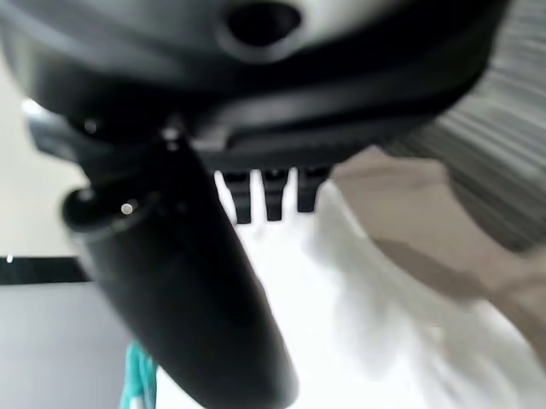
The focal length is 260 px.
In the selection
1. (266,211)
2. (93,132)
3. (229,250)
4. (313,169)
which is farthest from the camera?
(266,211)

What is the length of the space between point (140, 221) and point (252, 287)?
0.153 ft

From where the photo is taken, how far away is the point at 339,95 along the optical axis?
2.20 inches

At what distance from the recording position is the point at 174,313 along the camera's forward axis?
7.8 cm

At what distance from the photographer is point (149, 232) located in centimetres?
6.7

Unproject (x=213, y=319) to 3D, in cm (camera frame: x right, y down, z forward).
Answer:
(-1.9, 3.5, 8.4)

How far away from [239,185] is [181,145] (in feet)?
0.271

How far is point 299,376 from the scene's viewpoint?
0.210m

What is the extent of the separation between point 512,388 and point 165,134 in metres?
0.258

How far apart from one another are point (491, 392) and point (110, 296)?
235 mm

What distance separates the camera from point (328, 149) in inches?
2.97

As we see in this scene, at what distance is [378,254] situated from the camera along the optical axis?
0.856ft

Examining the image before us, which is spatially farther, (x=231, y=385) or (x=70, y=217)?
(x=231, y=385)

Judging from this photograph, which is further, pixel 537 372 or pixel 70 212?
pixel 537 372

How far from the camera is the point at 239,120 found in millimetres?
61

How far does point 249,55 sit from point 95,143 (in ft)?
0.143

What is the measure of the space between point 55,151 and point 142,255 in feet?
0.111

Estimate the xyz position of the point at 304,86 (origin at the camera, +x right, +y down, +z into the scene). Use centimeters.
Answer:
(0.7, -2.6, 5.3)

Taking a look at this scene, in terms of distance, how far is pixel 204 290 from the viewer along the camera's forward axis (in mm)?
79

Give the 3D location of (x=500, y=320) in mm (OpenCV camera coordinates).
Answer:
(181, 86, 205)

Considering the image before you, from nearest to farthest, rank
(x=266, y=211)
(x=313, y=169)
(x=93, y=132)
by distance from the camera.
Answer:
1. (x=93, y=132)
2. (x=313, y=169)
3. (x=266, y=211)

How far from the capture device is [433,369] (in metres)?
0.180

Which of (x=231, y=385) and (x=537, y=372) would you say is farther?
(x=537, y=372)
